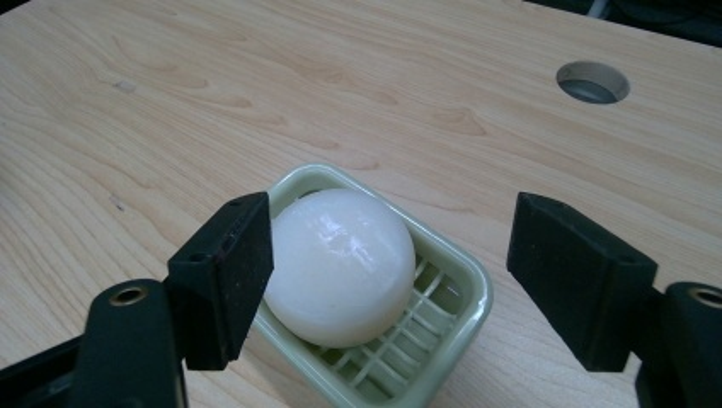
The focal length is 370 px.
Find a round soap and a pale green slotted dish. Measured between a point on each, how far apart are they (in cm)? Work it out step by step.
Round soap: pixel (341, 277), depth ≈ 14.0 cm
Pale green slotted dish: pixel (387, 373), depth ≈ 15.5 cm
Offset across the image ≈ 4.7 cm
Depth offset = 15.5 − 14.0 = 1.5 cm
Total distance = √(offset across the image² + depth offset²) = √(4.7² + 1.5²) = 4.9 cm
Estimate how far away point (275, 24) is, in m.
0.343
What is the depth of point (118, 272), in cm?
20.9
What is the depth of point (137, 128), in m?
0.276
